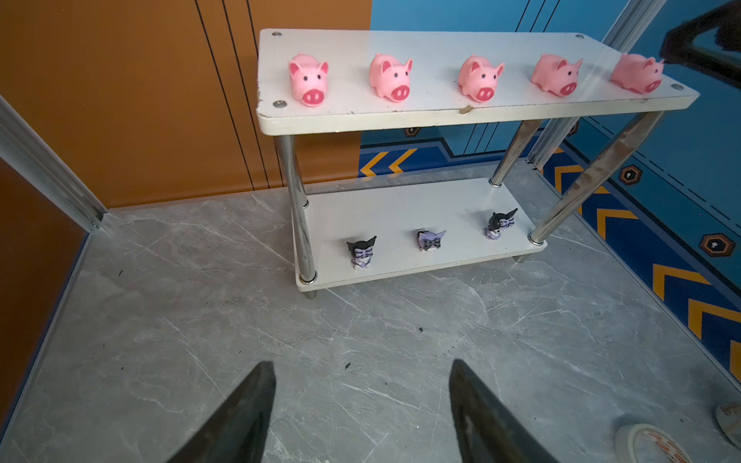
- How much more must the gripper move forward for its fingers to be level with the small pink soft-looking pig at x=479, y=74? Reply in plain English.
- The approach-axis offset between the TCP and the small pink soft-looking pig at x=479, y=74 is 21.0 cm.
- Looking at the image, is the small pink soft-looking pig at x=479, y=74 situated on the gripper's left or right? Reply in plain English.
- The side of the gripper that the small pink soft-looking pig at x=479, y=74 is on is the right.
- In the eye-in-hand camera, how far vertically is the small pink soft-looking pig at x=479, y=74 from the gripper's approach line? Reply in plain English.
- The TCP, moving up or down in the tool frame to center on the small pink soft-looking pig at x=479, y=74, needs to go 9.8 cm up.
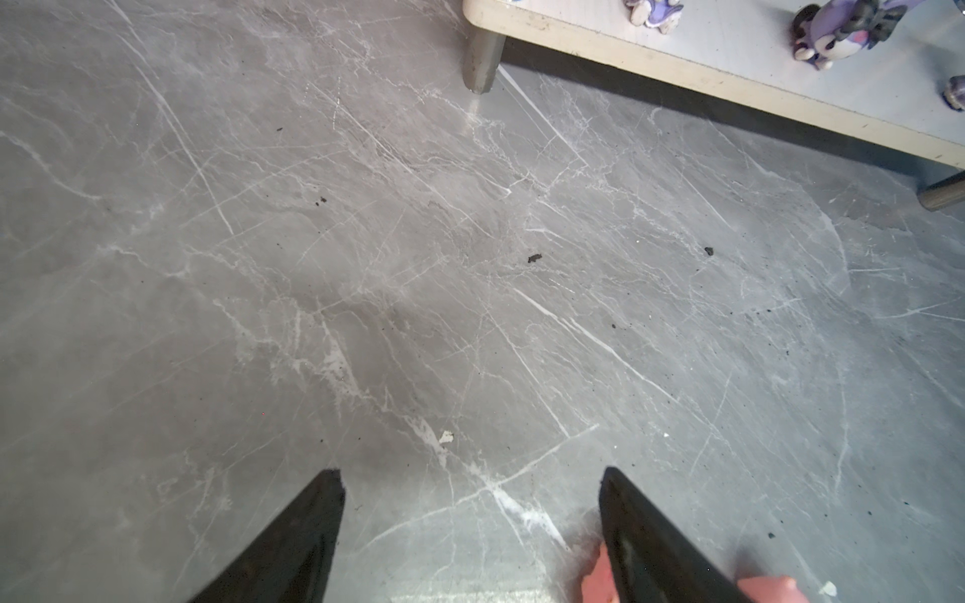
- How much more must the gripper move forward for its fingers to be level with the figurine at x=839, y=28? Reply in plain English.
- The approach-axis offset between the TCP and the figurine at x=839, y=28 is 19.0 cm.
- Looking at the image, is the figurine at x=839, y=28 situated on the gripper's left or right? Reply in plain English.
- The side of the gripper that the figurine at x=839, y=28 is on is the right.
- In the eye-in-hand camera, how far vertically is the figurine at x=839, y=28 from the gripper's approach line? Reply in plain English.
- The TCP, moving up or down in the tool frame to center on the figurine at x=839, y=28, needs to go 13.1 cm up.
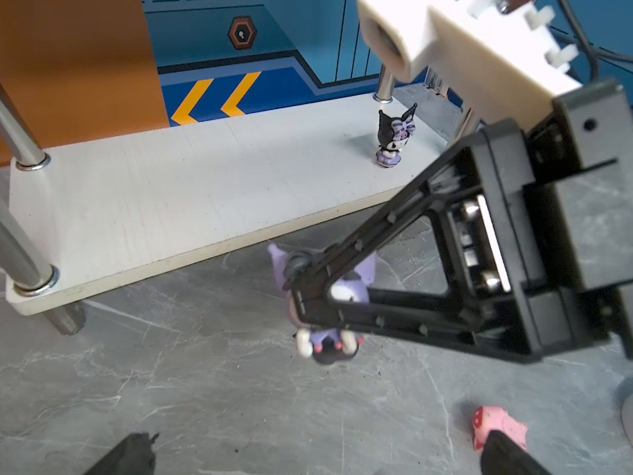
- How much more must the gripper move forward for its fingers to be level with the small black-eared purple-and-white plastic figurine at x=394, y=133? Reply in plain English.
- The approach-axis offset between the TCP and the small black-eared purple-and-white plastic figurine at x=394, y=133 is 33.4 cm.
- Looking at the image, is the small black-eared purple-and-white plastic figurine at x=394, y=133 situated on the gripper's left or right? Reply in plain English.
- The side of the gripper that the small black-eared purple-and-white plastic figurine at x=394, y=133 is on is the right.
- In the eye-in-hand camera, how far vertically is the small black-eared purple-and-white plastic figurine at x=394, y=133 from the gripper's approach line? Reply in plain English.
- The TCP, moving up or down in the tool frame to center on the small black-eared purple-and-white plastic figurine at x=394, y=133, needs to go 3.1 cm up.
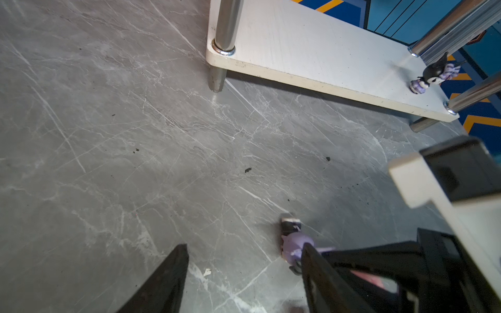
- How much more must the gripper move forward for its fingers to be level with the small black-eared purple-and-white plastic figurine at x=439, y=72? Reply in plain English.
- The approach-axis offset between the TCP and the small black-eared purple-and-white plastic figurine at x=439, y=72 is 25.2 cm.
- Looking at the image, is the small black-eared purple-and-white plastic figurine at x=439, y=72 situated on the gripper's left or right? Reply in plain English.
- The side of the gripper that the small black-eared purple-and-white plastic figurine at x=439, y=72 is on is the right.
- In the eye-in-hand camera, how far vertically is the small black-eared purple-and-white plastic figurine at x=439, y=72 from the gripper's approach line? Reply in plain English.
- The TCP, moving up or down in the tool frame to center on the small black-eared purple-and-white plastic figurine at x=439, y=72, needs to go 6.9 cm up.
